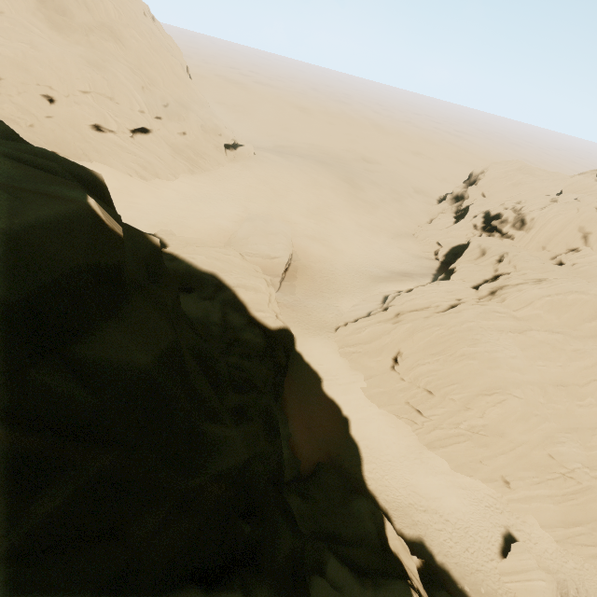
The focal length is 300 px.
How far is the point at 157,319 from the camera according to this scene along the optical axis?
4.39 metres

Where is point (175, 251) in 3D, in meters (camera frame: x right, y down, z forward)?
(-9.89, -3.80, 24.08)

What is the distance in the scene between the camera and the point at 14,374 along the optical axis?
114 inches

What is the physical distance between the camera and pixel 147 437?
3877mm

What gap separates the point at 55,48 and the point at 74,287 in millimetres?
52205

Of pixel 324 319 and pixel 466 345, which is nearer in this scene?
pixel 466 345

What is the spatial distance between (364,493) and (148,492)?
89.0 ft

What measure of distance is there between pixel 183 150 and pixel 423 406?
48.5m

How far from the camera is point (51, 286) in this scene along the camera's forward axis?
3.08 metres

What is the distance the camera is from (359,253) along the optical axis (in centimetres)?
4925

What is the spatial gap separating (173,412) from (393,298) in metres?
35.7

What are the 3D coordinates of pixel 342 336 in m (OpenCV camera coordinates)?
(5.00, 4.26, 33.69)

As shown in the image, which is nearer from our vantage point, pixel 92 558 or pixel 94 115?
pixel 92 558

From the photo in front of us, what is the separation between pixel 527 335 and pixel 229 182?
44349 millimetres

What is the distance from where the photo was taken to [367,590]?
53.8ft

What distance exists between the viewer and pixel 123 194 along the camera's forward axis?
4112cm

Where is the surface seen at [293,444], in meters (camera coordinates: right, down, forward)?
(-0.44, 12.40, 25.36)

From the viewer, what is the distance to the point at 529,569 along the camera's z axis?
76.5 feet

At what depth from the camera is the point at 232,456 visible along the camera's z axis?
490 cm

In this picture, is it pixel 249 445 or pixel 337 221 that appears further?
pixel 337 221

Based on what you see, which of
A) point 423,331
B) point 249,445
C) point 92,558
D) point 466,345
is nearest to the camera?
point 92,558

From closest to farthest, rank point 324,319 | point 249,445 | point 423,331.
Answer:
point 249,445, point 423,331, point 324,319

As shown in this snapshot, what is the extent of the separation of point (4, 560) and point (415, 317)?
104 feet
